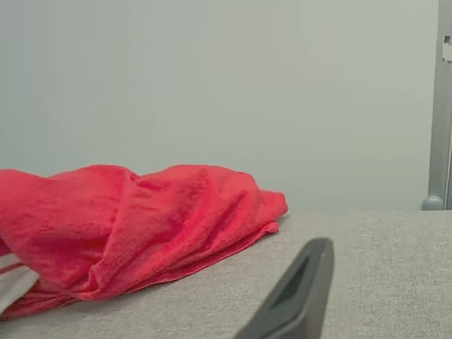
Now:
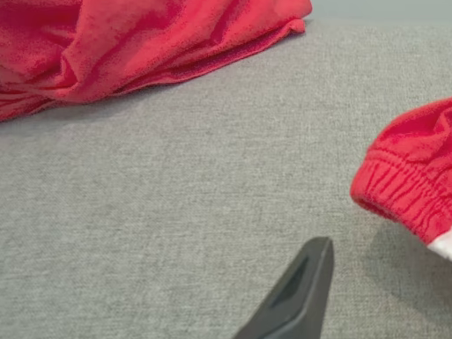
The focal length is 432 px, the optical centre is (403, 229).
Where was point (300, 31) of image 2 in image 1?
[273, 231]
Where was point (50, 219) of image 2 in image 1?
out of view
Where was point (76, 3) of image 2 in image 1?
[106, 234]
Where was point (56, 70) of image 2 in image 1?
[85, 278]
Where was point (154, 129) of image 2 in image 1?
[150, 321]
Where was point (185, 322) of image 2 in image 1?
out of view
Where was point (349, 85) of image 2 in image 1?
hidden
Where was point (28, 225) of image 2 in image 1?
out of view
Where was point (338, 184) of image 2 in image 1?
out of view
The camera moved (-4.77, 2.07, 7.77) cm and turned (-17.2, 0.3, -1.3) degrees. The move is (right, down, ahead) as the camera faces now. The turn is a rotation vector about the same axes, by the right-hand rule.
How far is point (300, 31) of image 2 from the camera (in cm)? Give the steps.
In image 1: (273, 231)
Lens distortion: small
With the camera's turn undone = (273, 231) rotated by (17.2, -0.3, 1.3) degrees = (266, 94)
Disparity in y = 94 - 31 = 63 px
Pixels from centre = 94 - 229 = -135 px
Depth = (focal length × move down - pixels from centre × move ahead) / disparity = (432 × 2.07 - (-135) × 7.77) / 63 = (894.24 - (-1048.95)) / 63 = 1943.19 / 63 = 30.8 cm
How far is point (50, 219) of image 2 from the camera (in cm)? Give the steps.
In image 1: out of view, so can't triangulate
Depth by eye ≈ 17.4 cm
